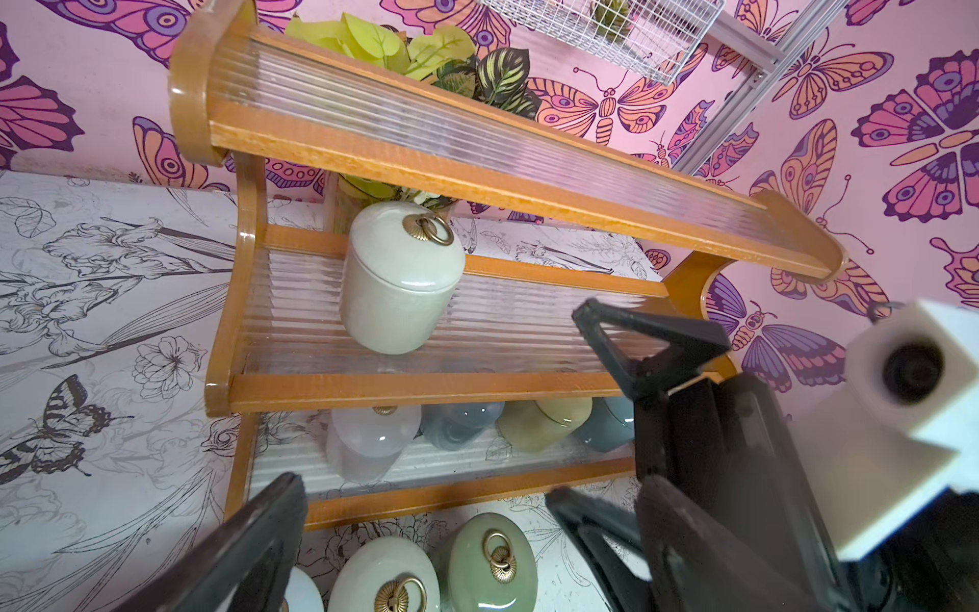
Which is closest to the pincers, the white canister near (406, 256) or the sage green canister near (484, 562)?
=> The white canister.
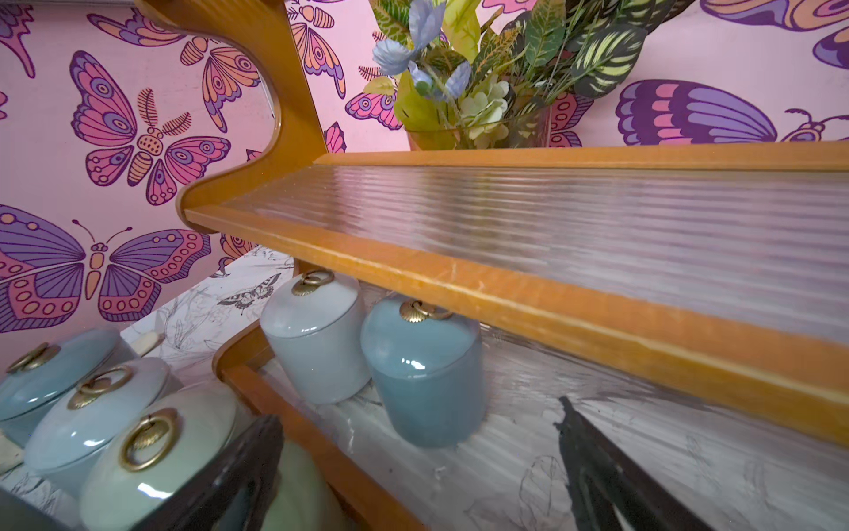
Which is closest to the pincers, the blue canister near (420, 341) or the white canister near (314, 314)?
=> The blue canister.
